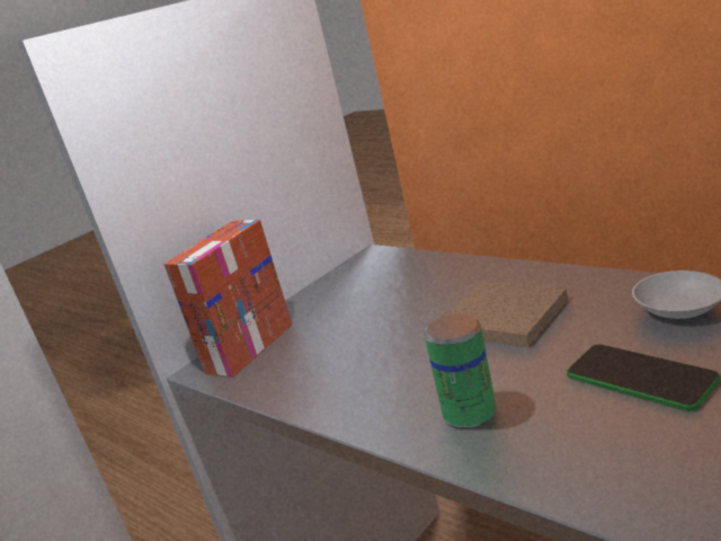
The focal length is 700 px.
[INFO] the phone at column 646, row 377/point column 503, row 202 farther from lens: point column 503, row 202
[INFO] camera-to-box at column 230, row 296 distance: 106.4 cm
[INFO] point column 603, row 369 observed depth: 85.7 cm
